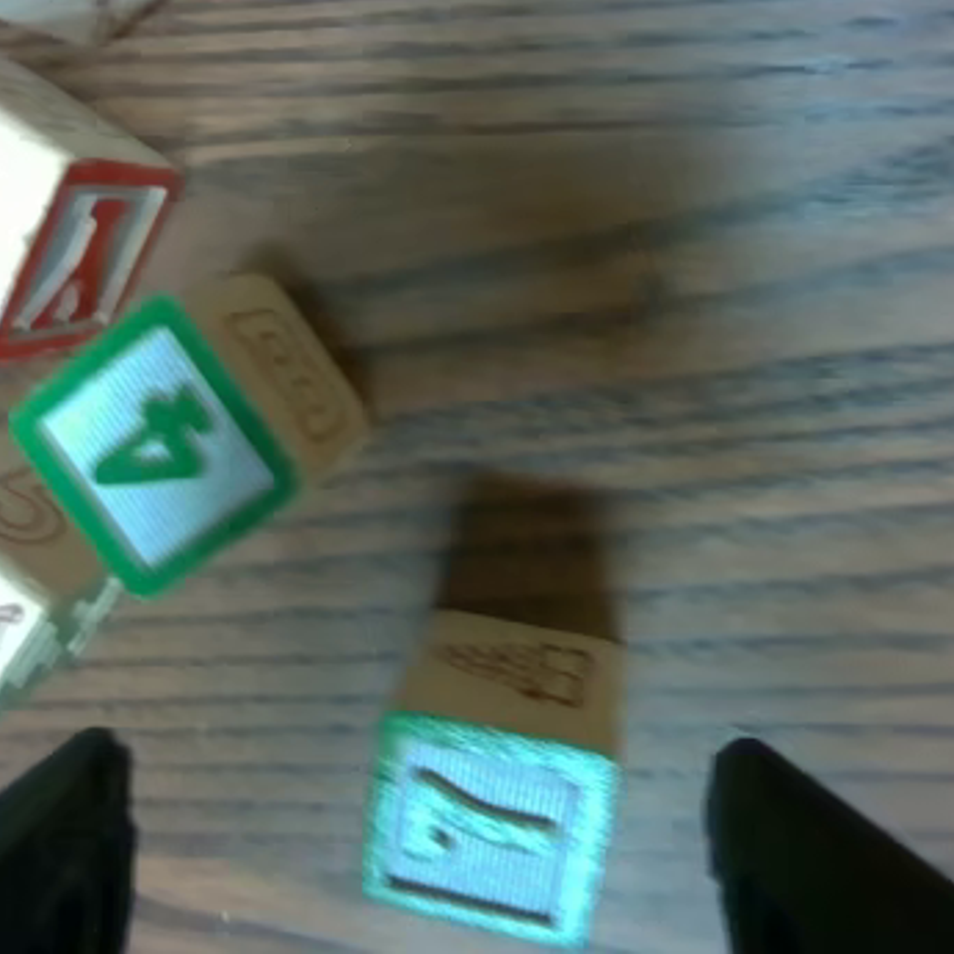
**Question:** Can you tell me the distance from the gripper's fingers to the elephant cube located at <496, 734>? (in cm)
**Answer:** Estimated at 1.4 cm.

